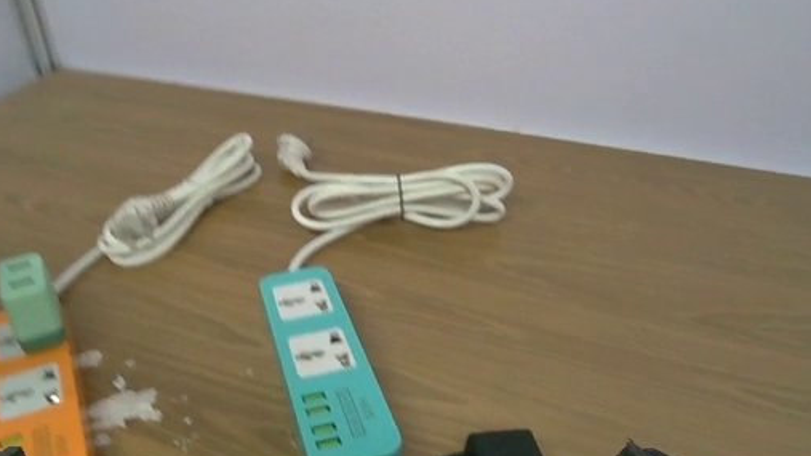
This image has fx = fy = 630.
(1) To centre the green block seen at [29, 295], which direction would be productive to pan, right or left? Answer in JSON.
Solution: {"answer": "left"}
(2) If the robot was trying to centre the green block seen at [29, 295], did its aim overshoot to the left? Answer in JSON.
Solution: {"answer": "no"}
(3) Which would be the incorrect pick if the instruction was 'take the one on the right in this view', the orange power strip seen at [32, 391] or the teal power strip seen at [349, 431]? Answer in JSON.
Solution: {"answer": "the orange power strip"}
(4) If you stood where the camera is, facing the same way, which way, right or left, would you turn your head to look straight at the orange power strip seen at [32, 391]? Answer in JSON.
Solution: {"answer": "left"}
